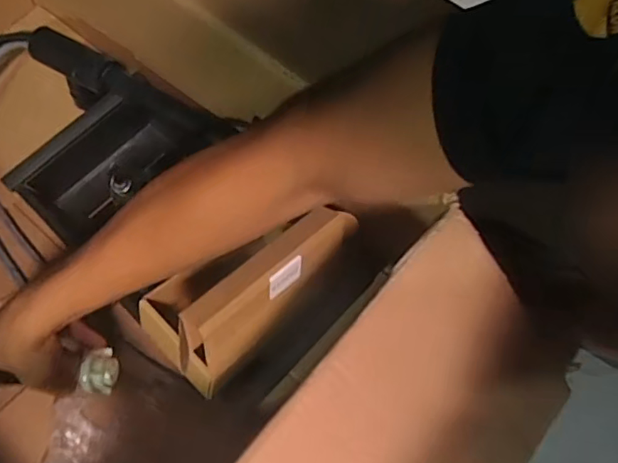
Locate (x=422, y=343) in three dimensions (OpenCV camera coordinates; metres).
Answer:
(0.086, 0.086, 0.430)

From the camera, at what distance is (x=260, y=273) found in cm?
47.9

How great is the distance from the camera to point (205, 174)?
0.323m

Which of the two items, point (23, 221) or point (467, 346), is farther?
point (23, 221)

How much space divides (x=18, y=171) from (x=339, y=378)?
0.460 m

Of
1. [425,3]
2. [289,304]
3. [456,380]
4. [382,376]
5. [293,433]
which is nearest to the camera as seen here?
[293,433]

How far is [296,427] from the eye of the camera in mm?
371

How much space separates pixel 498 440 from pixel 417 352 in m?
0.130

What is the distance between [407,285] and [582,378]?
340 mm

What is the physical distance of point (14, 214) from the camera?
0.671m

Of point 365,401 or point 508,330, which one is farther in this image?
point 508,330

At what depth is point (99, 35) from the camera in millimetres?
716

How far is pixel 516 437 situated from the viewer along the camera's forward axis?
494 millimetres

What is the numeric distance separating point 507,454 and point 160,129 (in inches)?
20.49

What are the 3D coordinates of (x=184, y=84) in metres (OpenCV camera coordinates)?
(-0.143, -0.169, 0.636)

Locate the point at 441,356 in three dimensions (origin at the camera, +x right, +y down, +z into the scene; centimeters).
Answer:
(10.4, 9.9, 44.2)

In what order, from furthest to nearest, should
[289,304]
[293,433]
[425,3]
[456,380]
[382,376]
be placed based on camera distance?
[425,3] > [289,304] > [456,380] > [382,376] > [293,433]

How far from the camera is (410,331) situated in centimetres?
42.1

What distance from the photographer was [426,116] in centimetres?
26.5

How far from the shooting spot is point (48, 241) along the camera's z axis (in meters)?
0.660

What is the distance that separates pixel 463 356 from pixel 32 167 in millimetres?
508

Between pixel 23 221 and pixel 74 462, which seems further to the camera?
pixel 23 221

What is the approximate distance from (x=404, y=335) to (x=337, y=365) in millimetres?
62
